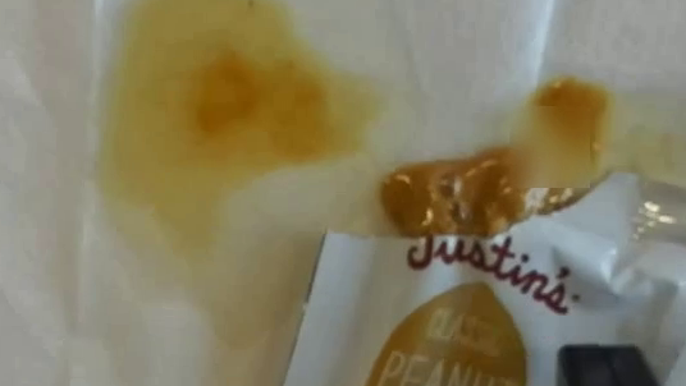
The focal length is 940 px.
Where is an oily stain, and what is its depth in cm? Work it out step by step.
Position in the image: (234, 108)
Opposite edges: (124, 205), (292, 26)
Apparent span = sqrt((292 - 124)^2 + (205 - 26)^2) = 245 px
Actual span ≈ 4.9 cm
Distance = focal length * actual span / apparent span = 940 * 4.9 / 245 = 18.8 cm
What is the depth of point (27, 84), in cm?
18.1
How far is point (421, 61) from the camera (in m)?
0.17
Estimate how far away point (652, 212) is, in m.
0.17
